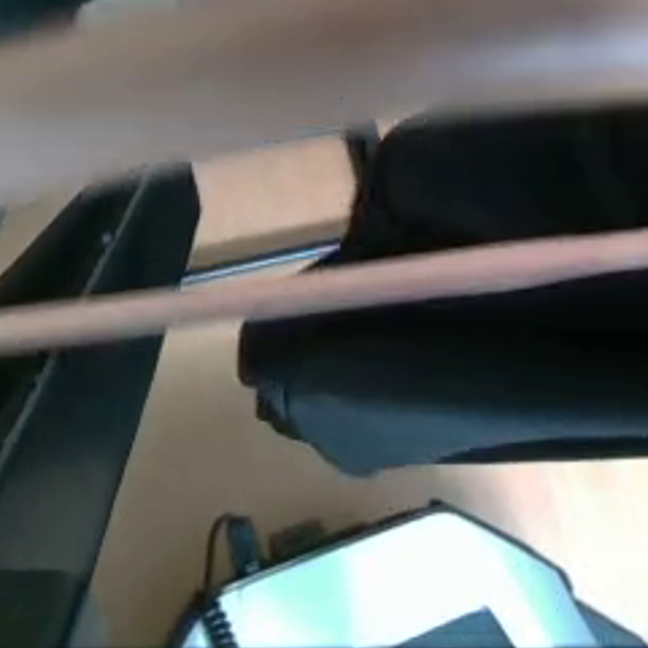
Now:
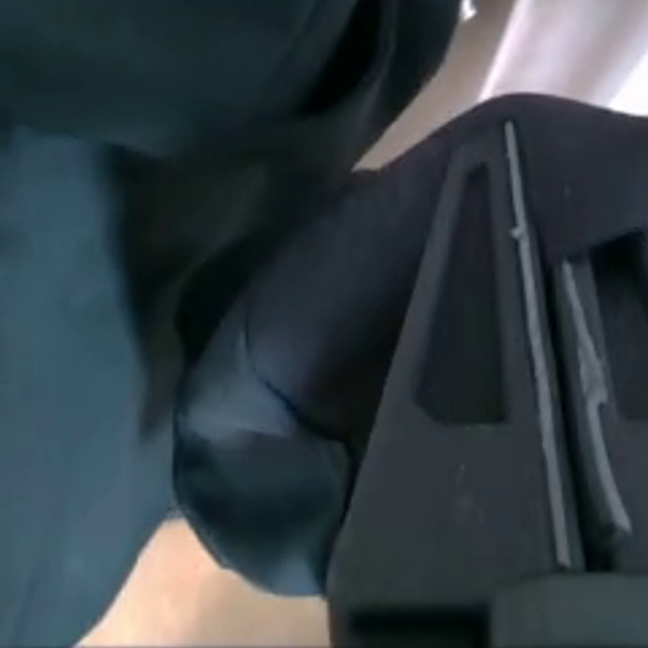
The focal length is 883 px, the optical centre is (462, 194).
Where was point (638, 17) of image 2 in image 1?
out of view
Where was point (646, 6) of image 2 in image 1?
out of view
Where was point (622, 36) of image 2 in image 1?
out of view
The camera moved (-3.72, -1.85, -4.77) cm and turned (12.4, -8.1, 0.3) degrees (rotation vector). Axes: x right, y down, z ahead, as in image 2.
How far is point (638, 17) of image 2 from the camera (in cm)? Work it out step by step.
Match in image 1: out of view, so can't triangulate
Estimated depth ~ 82.2 cm
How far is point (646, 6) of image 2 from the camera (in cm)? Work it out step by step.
Match in image 1: out of view, so can't triangulate
Estimated depth ~ 80.8 cm
